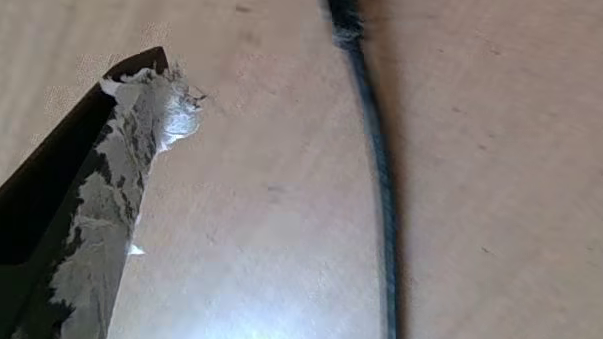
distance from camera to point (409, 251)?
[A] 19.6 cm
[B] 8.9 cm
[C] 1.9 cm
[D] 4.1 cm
A
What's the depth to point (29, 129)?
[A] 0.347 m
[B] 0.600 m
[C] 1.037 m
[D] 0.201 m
D
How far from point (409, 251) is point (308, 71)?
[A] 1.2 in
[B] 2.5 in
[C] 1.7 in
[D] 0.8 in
B
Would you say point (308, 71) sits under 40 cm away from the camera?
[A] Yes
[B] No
A
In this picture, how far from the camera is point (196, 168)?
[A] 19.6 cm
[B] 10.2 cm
A
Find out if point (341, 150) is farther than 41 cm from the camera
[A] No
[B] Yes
A
